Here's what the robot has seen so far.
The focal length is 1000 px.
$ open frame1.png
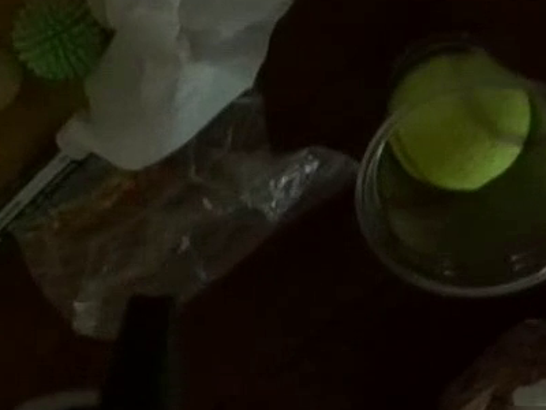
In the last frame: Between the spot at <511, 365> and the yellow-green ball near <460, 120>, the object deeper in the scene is the spot at <511, 365>.
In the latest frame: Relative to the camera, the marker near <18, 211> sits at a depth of 464 millimeters.
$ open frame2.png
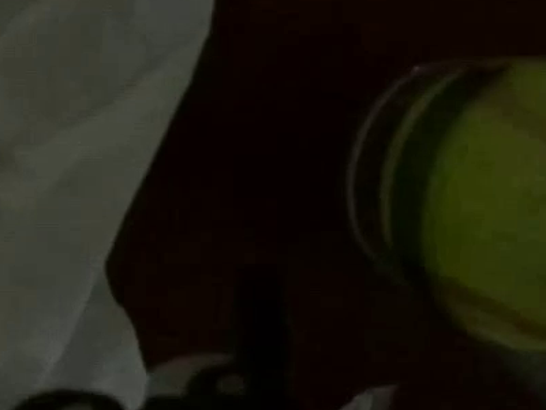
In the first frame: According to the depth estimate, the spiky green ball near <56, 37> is 426 millimeters from the camera.
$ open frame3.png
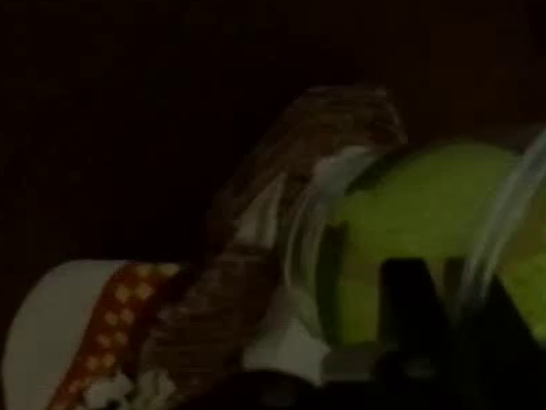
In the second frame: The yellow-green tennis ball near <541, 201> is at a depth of 164 millimeters.
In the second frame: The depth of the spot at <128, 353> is 194 millimeters.
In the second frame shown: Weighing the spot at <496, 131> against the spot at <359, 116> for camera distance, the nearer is the spot at <496, 131>.
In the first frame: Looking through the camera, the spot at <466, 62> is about 422 millimeters away.
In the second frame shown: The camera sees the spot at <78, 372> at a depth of 181 millimeters.
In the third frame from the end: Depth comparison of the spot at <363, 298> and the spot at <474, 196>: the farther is the spot at <363, 298>.
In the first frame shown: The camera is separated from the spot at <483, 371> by 524 millimeters.
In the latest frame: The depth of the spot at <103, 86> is 395 millimeters.
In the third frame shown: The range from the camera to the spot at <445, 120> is 454 millimeters.
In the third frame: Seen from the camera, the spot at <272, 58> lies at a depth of 411 millimeters.
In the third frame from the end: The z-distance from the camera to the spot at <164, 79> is 408 millimeters.
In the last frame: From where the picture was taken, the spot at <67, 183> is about 411 millimeters away.
